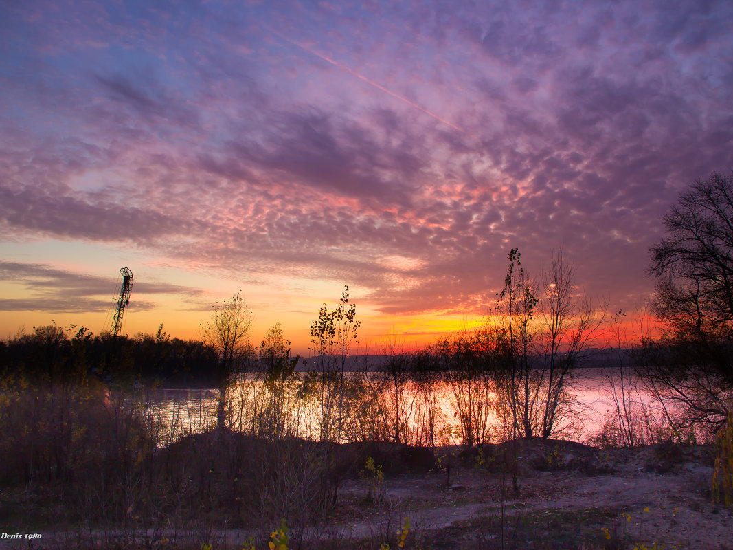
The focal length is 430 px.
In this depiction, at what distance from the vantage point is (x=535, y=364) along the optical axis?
17844 millimetres

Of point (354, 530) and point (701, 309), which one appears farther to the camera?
point (701, 309)

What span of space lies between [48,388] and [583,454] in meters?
19.6

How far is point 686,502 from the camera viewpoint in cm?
932

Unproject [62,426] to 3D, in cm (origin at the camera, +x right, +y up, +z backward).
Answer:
(-1020, -510, -1452)

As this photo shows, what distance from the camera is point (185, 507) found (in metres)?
11.2

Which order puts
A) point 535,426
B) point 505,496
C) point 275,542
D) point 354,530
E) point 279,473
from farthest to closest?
point 535,426, point 505,496, point 354,530, point 279,473, point 275,542

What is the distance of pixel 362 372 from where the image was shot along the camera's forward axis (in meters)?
19.1

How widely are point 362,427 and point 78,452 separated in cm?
969

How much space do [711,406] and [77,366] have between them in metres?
25.4

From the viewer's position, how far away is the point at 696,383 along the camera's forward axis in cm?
1861

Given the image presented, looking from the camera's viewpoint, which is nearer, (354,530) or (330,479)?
(354,530)

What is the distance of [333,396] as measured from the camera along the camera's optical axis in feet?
54.4

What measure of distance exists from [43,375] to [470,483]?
52.6 ft

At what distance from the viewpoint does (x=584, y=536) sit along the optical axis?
26.4 feet

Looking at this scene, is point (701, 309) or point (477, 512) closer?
point (477, 512)

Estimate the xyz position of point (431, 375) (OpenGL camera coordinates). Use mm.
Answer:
(3127, -4839, -20640)

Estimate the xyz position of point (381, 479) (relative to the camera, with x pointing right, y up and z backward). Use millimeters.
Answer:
(468, -6340, -13344)

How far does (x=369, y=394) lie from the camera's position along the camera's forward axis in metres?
18.3

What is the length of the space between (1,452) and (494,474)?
16488 mm

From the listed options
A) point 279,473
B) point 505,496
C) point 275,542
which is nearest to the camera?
point 275,542

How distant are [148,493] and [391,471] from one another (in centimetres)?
948

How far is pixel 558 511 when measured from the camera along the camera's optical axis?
9.87 metres
